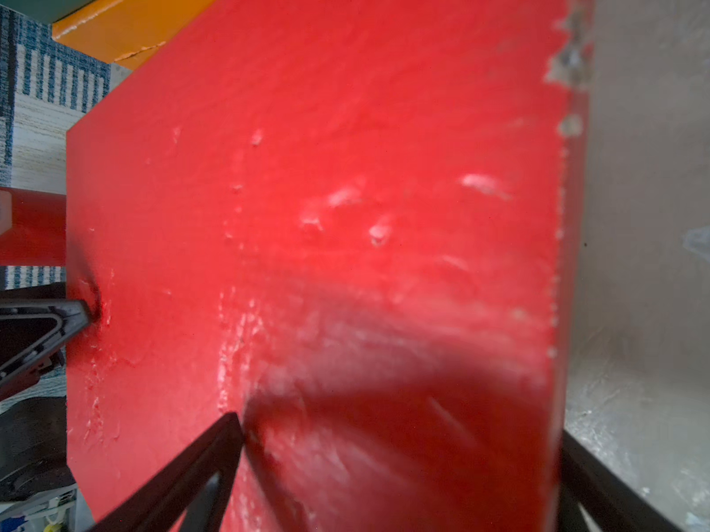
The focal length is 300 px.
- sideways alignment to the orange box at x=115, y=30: left by 9.3 inches
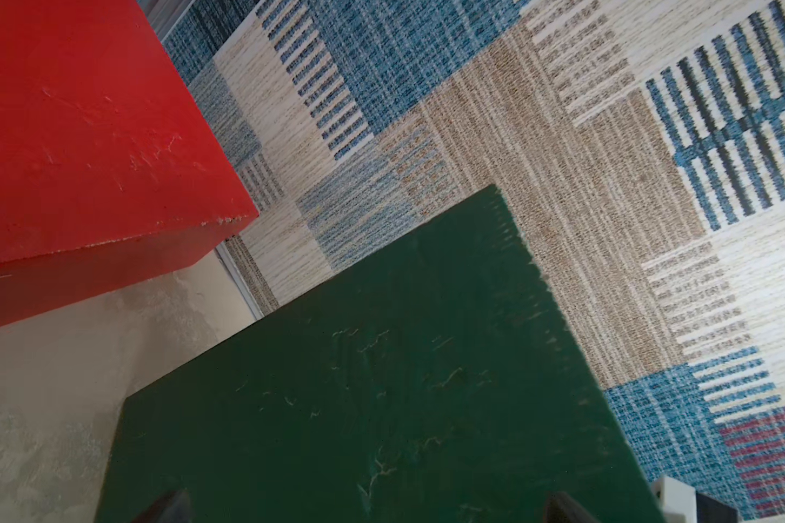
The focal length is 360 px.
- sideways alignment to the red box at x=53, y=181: left by 7.5 inches
